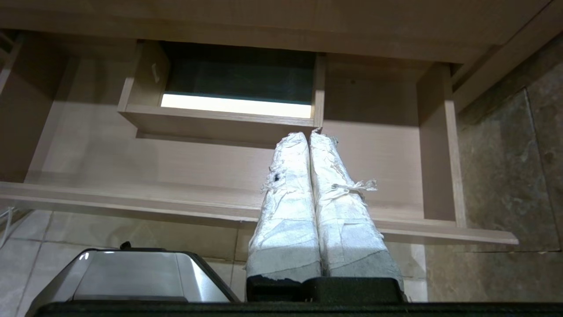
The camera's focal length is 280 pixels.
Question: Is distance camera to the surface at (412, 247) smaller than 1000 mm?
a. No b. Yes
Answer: b. Yes

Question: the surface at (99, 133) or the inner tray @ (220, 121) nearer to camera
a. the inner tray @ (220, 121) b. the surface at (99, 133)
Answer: a. the inner tray @ (220, 121)

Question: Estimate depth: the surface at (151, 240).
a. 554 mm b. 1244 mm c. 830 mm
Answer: c. 830 mm

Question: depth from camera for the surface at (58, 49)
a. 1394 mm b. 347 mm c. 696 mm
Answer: c. 696 mm

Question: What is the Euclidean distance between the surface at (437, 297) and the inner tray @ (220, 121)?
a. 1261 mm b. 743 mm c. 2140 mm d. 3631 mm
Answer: b. 743 mm

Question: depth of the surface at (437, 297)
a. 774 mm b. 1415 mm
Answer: a. 774 mm

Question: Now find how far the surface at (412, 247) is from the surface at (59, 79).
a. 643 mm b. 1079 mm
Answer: b. 1079 mm

